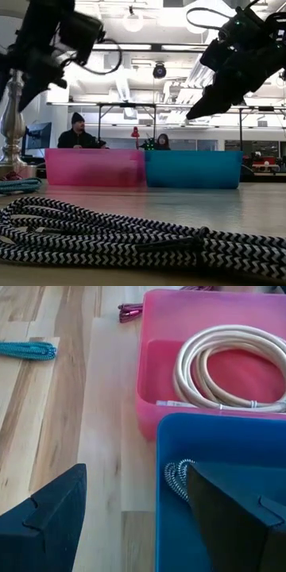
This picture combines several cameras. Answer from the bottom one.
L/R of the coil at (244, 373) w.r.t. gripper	right
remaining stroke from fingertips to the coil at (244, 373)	9.2 in
